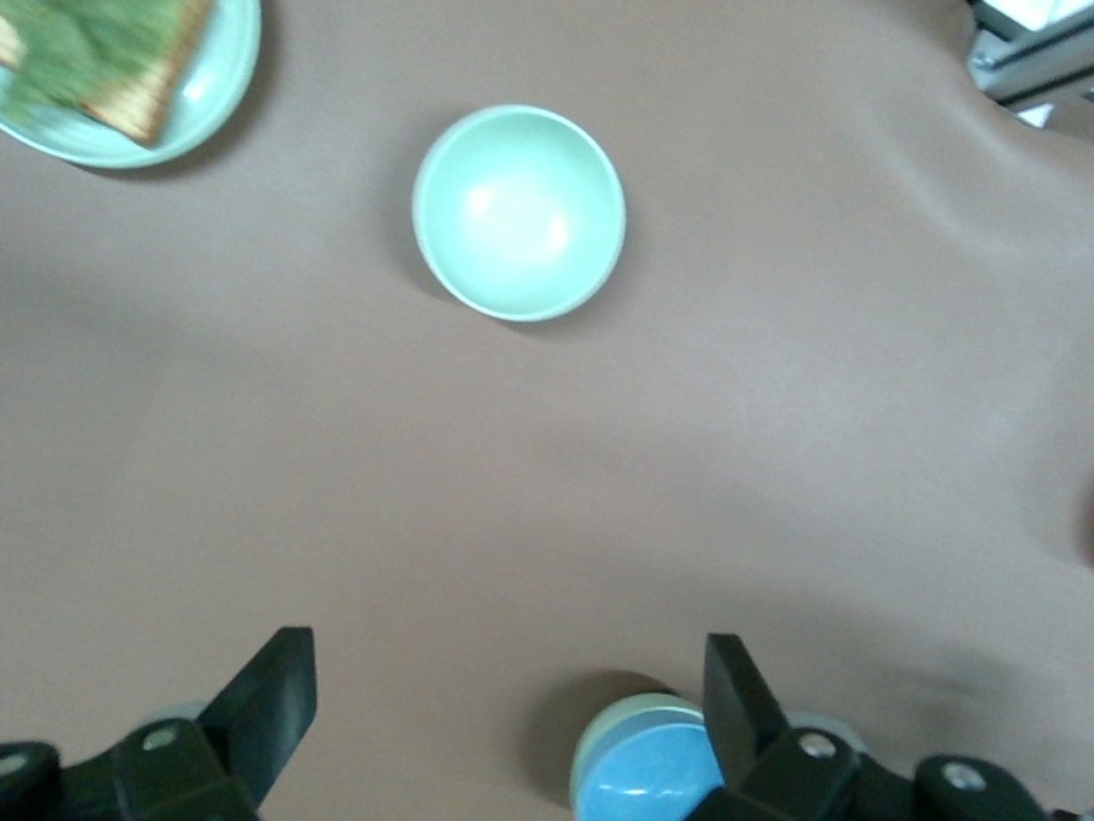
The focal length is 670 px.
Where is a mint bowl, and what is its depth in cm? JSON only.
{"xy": [517, 212], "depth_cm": 47.5}
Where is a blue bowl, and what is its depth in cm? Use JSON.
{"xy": [653, 775], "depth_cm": 55.8}
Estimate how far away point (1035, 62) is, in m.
0.459
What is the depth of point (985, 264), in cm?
53.5
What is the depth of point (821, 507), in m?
0.554
